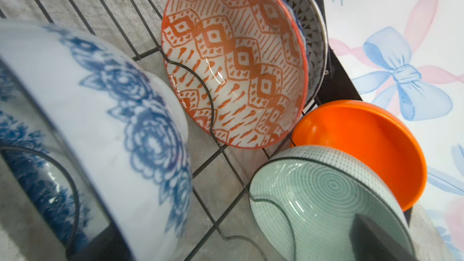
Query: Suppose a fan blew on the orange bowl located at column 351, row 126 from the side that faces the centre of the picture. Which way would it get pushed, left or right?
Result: right
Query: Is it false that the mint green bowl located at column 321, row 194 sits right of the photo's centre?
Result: no
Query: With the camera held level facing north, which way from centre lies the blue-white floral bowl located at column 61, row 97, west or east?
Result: west
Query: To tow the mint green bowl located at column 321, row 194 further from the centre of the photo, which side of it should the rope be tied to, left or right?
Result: right
